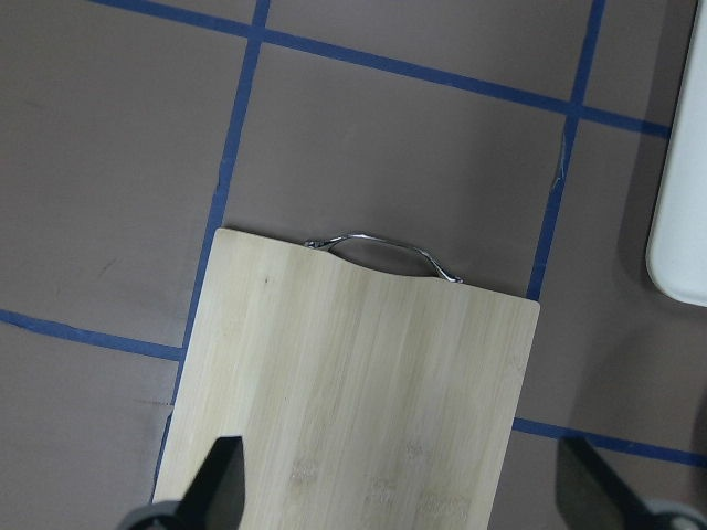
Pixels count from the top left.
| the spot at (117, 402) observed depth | 37.8 centimetres. |
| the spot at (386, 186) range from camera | 38.0 centimetres. |
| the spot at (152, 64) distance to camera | 37.1 centimetres. |
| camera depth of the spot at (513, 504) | 38.9 centimetres. |
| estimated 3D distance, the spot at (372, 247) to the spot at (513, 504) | 22.2 centimetres. |
